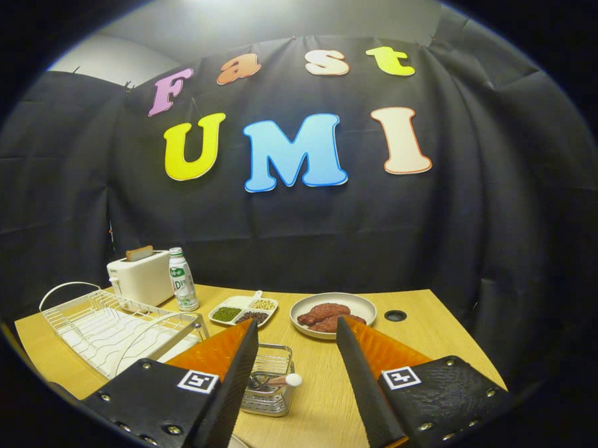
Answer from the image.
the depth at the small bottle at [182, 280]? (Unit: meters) about 0.492 meters
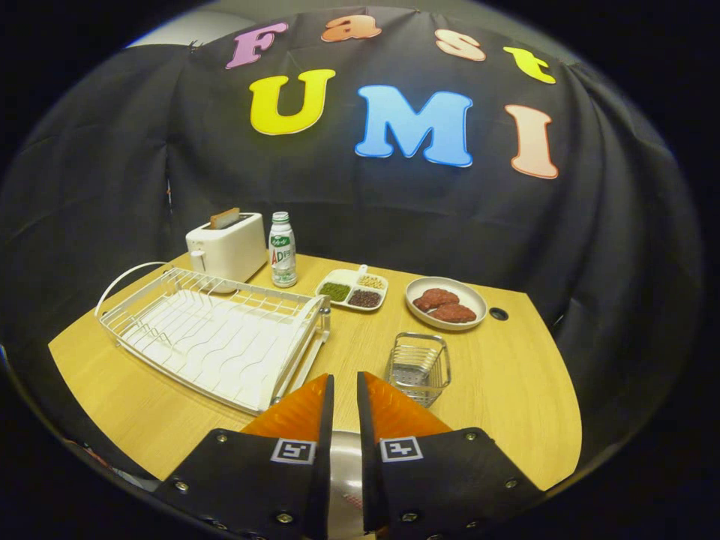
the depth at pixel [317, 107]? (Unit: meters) about 0.604 meters
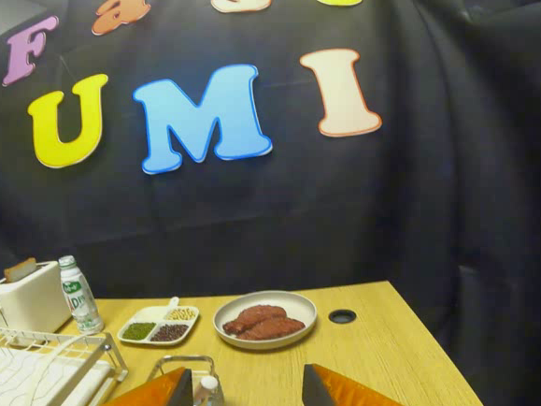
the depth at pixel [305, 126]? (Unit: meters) about 0.762 meters
